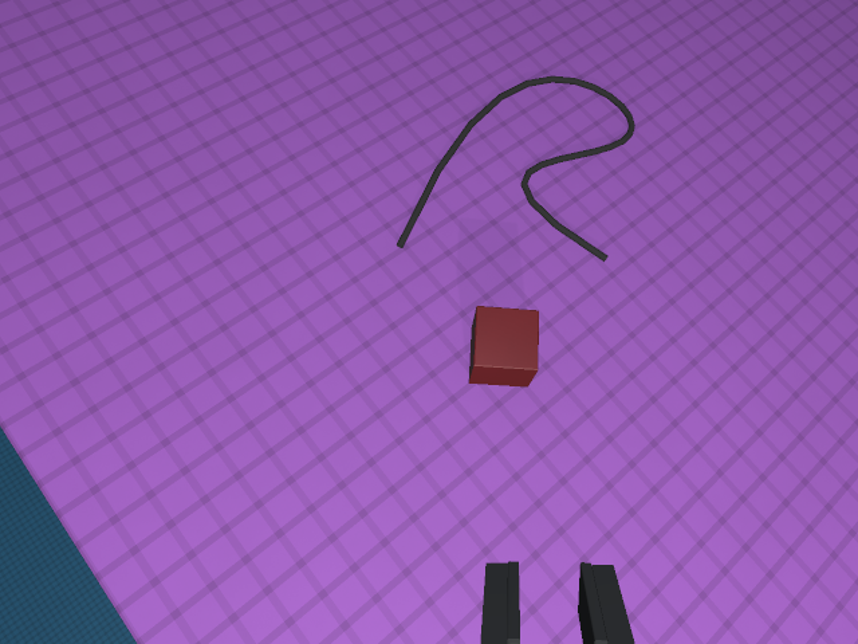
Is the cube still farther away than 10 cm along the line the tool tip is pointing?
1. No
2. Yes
2
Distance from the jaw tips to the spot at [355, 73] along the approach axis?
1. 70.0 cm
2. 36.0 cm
2
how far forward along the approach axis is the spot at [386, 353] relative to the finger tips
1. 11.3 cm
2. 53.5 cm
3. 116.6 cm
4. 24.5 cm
4
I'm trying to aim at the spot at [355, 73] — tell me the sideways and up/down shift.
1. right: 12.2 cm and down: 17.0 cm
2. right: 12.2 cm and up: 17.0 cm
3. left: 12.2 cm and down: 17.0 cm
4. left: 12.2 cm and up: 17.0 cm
4
